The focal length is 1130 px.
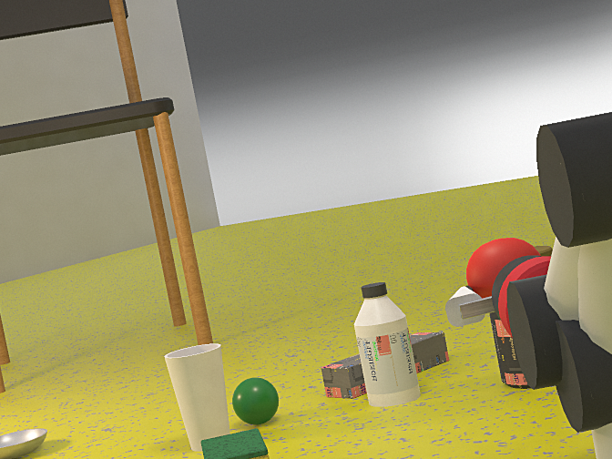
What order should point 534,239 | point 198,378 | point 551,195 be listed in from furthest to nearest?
point 534,239 → point 198,378 → point 551,195

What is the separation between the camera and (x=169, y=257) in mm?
2414

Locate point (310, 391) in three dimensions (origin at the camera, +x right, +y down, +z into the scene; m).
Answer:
(0.005, 0.215, 1.503)

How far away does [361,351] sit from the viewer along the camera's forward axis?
53.12 inches

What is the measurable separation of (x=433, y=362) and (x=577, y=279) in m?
0.89

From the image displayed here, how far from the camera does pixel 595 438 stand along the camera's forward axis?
0.67 meters

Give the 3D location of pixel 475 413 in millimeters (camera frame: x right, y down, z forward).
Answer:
(184, 199, 1230)

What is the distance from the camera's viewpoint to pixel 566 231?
597 millimetres

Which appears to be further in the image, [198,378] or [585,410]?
[198,378]

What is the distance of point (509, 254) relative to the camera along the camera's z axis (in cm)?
97.5

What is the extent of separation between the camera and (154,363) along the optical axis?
77.75 inches

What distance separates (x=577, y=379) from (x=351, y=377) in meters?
0.78

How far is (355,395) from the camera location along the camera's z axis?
1411 millimetres

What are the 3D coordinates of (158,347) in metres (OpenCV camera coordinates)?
(-0.285, 0.227, 2.164)

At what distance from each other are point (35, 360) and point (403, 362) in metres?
1.19

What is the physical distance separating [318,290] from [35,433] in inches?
46.01

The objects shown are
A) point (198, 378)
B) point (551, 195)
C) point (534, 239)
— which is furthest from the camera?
point (534, 239)

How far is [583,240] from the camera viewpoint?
595mm

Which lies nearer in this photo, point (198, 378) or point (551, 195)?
point (551, 195)

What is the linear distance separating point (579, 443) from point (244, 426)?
45.8 cm

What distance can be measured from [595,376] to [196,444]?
2.391 feet

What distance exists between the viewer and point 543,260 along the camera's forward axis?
0.78 meters

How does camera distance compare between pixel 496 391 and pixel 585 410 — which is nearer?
pixel 585 410
